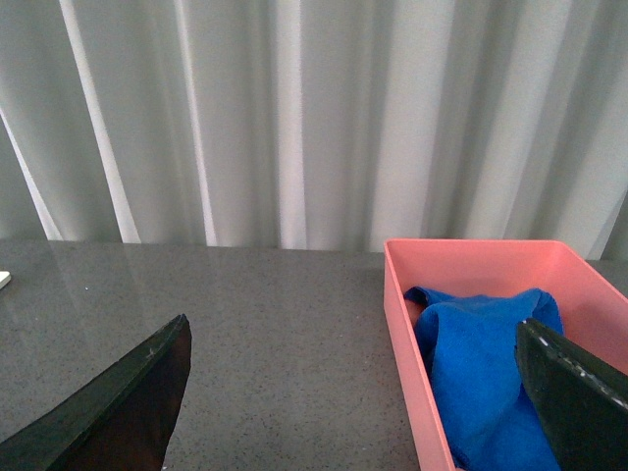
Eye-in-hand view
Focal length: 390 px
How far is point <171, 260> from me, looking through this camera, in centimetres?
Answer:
68.2 cm, roughly.
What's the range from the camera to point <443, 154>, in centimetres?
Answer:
Looks like 61.7 cm.
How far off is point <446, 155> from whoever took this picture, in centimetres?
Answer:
Point <446, 155> sits about 62.2 cm away.
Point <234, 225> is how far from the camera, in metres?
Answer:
Roughly 0.709 m from the viewpoint.
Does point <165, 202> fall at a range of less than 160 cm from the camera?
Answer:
Yes.
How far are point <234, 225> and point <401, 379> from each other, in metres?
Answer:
I get 0.412 m.
